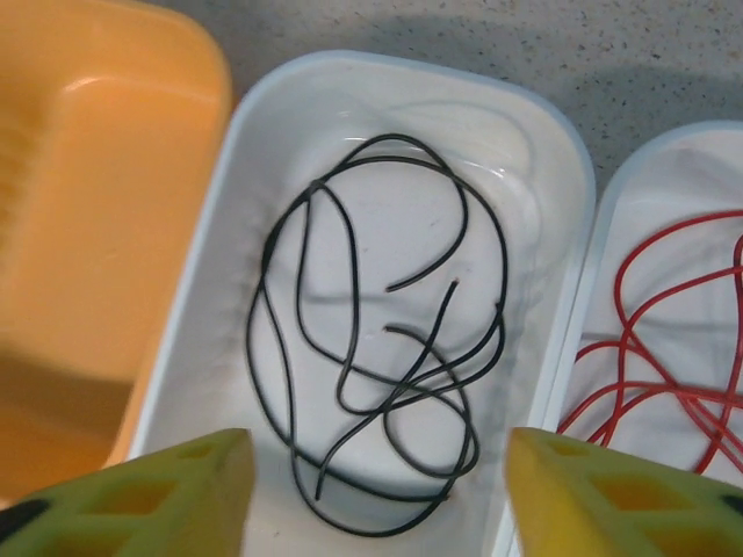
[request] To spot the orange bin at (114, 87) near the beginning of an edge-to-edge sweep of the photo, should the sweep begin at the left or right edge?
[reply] left
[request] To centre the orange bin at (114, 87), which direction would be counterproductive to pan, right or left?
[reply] right
